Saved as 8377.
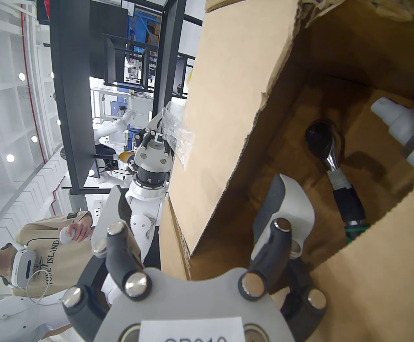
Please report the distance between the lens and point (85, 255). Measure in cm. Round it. 69
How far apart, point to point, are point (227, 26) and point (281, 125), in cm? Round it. 17
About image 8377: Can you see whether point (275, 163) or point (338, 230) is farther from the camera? point (275, 163)
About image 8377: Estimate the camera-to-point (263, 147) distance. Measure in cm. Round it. 24
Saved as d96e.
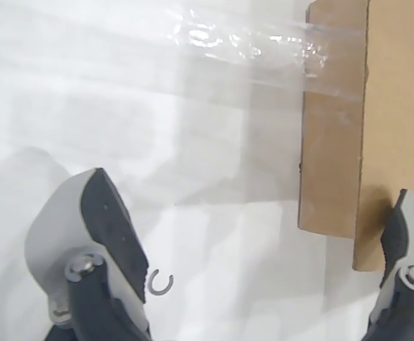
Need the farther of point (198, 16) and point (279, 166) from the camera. point (279, 166)
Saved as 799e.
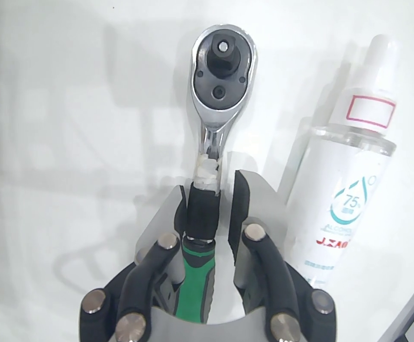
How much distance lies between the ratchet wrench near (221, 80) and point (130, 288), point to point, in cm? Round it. 9
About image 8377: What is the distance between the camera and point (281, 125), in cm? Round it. 23
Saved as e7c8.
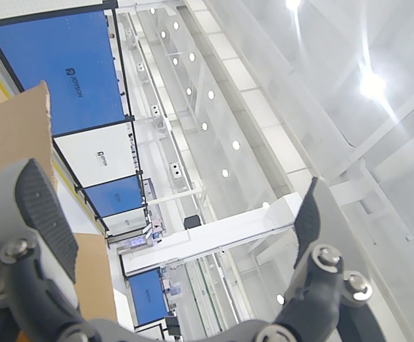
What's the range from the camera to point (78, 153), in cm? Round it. 353
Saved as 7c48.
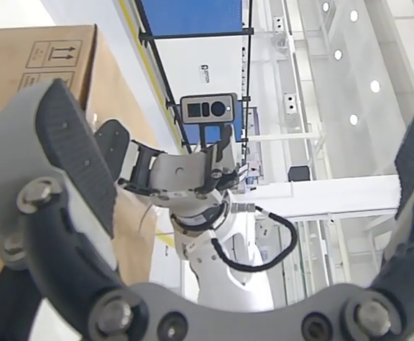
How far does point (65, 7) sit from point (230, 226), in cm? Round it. 197
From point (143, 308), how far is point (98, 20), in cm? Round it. 265
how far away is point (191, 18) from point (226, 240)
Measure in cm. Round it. 309
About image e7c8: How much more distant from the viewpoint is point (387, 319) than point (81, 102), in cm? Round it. 245
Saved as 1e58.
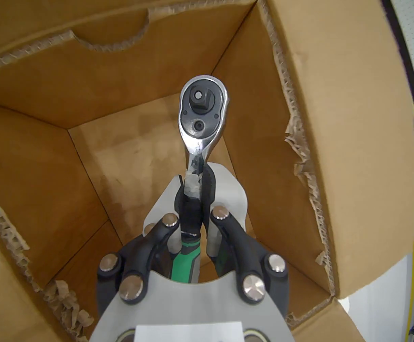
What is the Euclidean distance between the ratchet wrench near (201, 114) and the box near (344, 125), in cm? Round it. 13
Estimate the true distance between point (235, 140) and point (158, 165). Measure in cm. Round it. 13
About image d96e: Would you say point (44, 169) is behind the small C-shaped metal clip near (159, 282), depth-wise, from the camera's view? No
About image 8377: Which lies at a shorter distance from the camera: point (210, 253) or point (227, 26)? point (227, 26)
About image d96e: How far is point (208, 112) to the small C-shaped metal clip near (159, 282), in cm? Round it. 13
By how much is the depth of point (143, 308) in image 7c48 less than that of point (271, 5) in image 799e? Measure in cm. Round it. 3
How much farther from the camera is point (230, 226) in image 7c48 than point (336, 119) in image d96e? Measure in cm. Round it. 19
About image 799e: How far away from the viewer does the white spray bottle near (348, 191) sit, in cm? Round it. 9
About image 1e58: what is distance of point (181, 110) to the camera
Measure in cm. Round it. 10
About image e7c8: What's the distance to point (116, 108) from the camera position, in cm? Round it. 312
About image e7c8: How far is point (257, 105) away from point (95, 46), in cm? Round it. 557
